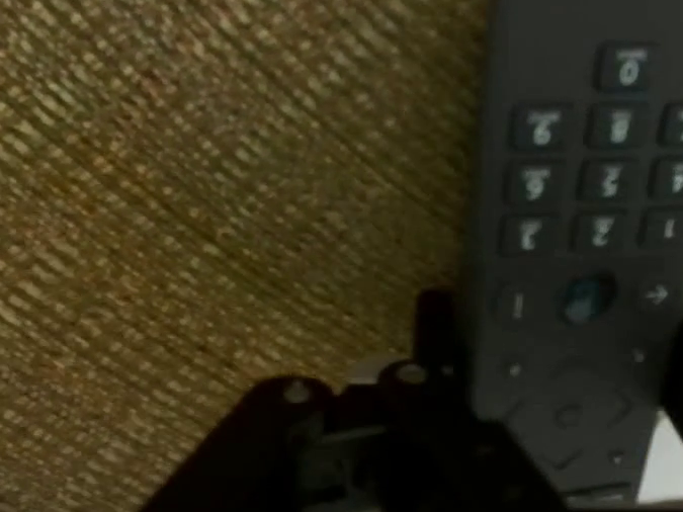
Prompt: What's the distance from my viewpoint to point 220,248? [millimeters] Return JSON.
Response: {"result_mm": 162}

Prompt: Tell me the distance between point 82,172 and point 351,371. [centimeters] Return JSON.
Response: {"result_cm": 7.2}

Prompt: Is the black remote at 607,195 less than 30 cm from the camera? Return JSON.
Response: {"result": true}

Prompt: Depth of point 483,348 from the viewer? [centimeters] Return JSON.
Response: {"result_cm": 14.0}

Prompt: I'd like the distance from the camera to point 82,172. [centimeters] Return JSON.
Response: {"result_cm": 15.8}

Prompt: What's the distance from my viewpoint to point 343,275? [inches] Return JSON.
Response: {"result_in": 6.5}

